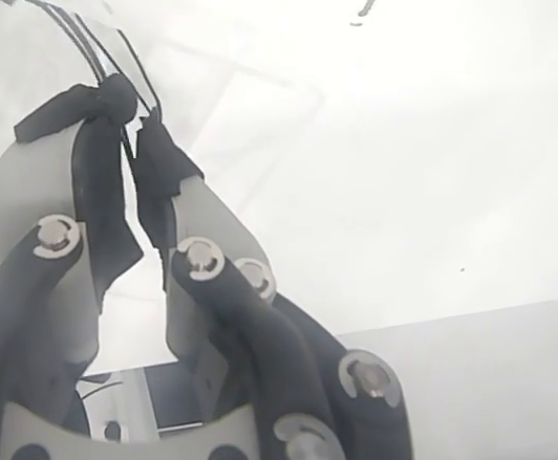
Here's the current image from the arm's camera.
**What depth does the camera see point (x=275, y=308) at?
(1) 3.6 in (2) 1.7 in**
1

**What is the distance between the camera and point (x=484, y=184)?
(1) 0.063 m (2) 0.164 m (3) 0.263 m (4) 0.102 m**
3

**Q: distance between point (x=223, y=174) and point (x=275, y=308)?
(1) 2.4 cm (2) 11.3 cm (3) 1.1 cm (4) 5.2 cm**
2

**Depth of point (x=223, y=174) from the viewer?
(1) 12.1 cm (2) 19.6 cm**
2

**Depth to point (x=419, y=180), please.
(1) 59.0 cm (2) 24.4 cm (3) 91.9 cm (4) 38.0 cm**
2

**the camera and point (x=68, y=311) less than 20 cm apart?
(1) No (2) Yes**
2

